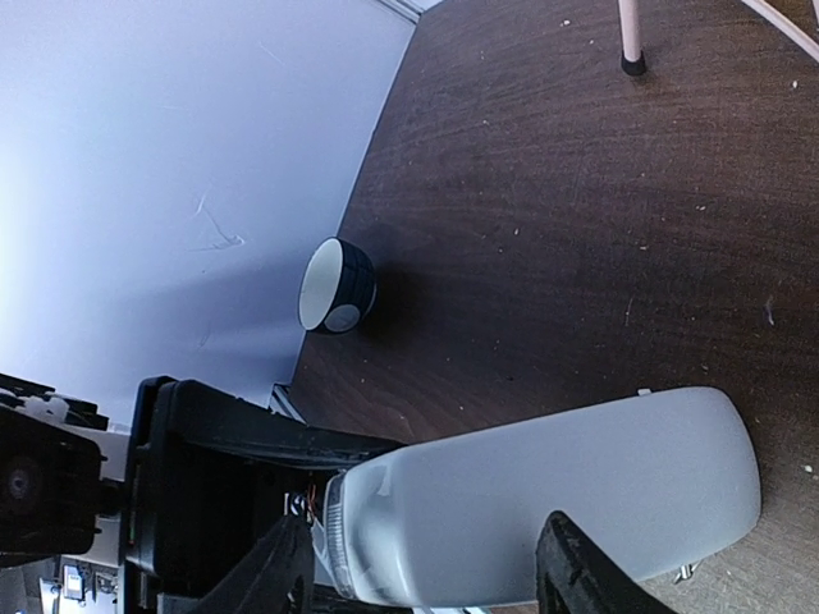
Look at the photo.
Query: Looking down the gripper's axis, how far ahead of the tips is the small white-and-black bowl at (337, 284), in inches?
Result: 14.4 in.
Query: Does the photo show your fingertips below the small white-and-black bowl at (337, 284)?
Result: Yes.
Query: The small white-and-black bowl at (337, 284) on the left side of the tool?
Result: Yes.
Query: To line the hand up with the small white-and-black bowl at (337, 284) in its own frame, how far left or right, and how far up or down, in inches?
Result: 3.4 in left, 3.1 in down.
